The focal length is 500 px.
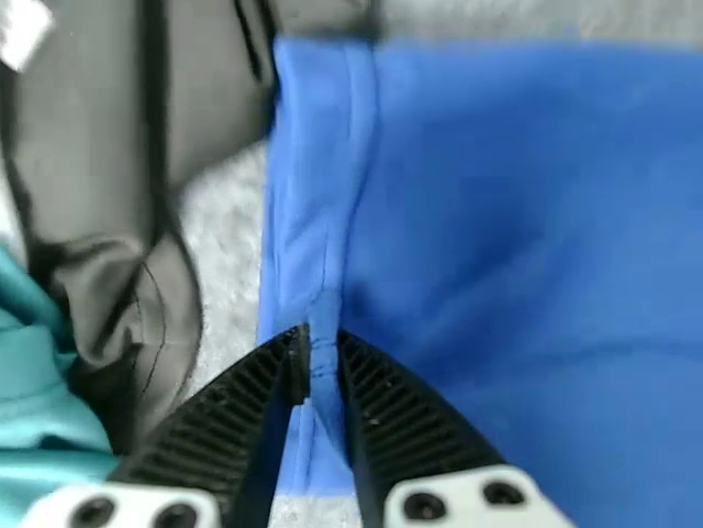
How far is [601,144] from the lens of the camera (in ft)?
0.408

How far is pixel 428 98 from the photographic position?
0.384ft

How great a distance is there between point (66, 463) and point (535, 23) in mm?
176

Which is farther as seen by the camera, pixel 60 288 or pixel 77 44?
pixel 60 288

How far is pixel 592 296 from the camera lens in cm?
14.4

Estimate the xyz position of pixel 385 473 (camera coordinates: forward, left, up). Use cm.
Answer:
(8.1, -0.8, -3.4)

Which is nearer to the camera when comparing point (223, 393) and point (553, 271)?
point (223, 393)

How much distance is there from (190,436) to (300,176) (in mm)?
63

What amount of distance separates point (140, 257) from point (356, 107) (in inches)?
2.87

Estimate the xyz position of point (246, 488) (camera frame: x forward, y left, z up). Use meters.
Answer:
(0.081, 0.015, -0.037)

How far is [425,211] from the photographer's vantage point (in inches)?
5.21

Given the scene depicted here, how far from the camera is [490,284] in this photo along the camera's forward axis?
5.66 inches

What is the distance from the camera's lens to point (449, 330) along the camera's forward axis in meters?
0.149

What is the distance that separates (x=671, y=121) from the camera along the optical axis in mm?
120

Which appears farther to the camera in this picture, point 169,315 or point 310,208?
point 169,315

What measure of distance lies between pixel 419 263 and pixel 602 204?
0.050m

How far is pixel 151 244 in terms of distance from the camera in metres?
0.140
